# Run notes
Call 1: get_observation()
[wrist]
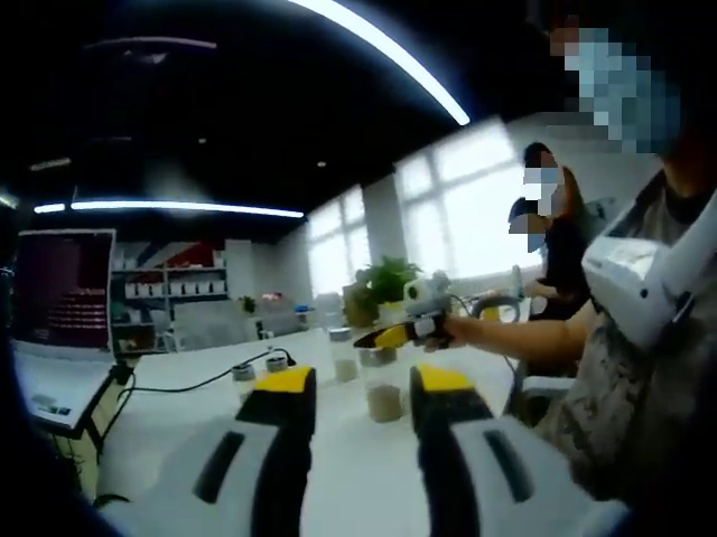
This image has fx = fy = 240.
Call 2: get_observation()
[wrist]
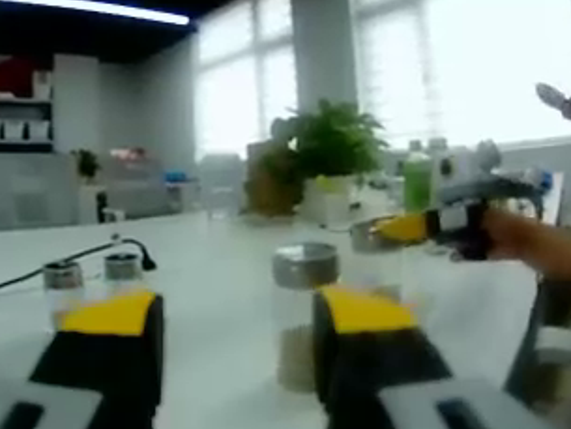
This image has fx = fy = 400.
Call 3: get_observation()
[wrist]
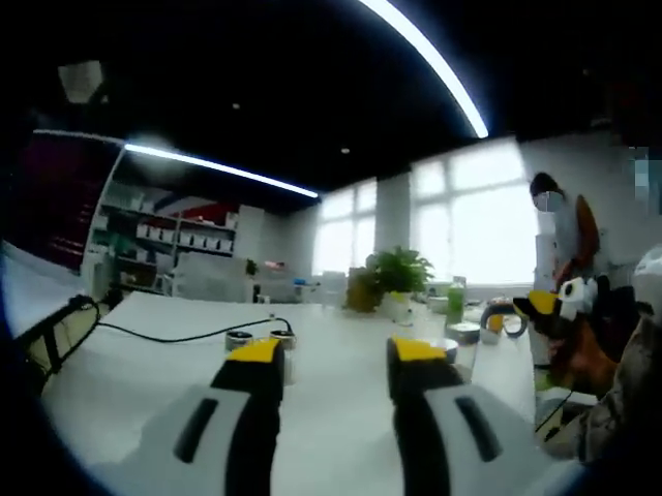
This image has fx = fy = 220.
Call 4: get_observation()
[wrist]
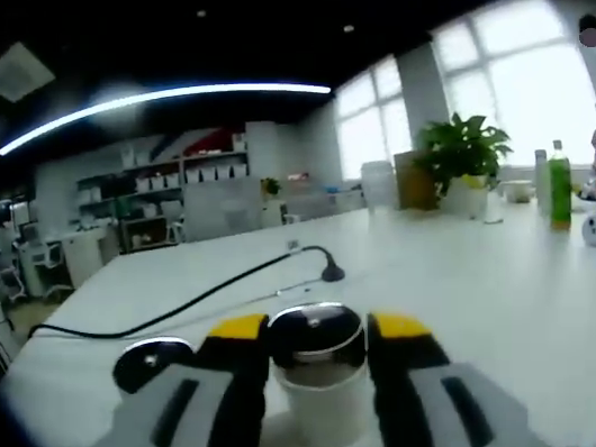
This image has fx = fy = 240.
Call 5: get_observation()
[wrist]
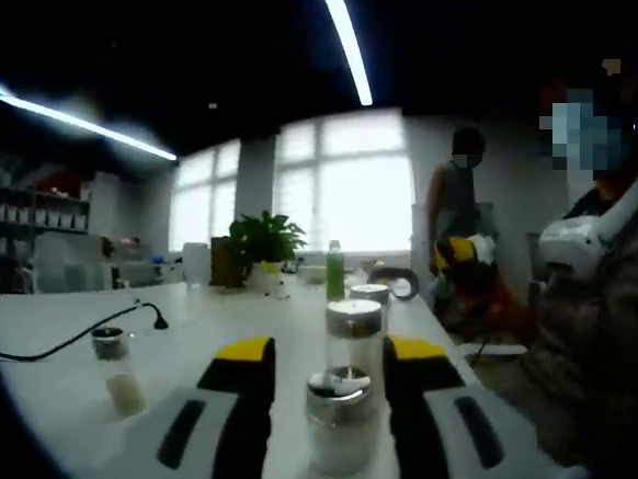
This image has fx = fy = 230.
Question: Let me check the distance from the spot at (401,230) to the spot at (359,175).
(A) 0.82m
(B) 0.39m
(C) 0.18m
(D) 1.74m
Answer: (A) 0.82m

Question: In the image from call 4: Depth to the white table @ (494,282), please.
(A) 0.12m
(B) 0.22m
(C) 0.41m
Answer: (B) 0.22m

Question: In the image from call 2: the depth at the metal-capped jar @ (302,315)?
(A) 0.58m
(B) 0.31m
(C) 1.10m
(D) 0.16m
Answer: (B) 0.31m

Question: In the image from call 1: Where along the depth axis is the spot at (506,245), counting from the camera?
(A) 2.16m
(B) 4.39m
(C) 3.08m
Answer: (A) 2.16m

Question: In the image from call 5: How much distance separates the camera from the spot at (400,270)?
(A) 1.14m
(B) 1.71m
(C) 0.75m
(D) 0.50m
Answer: (C) 0.75m

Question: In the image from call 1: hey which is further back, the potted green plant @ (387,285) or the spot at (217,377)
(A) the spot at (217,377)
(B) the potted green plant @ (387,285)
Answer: (B) the potted green plant @ (387,285)

